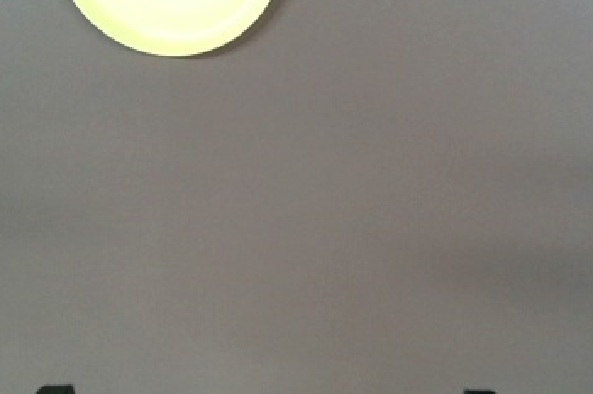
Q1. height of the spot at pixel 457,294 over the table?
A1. It's 0 mm up.

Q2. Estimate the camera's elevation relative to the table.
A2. The camera is at 550 mm.

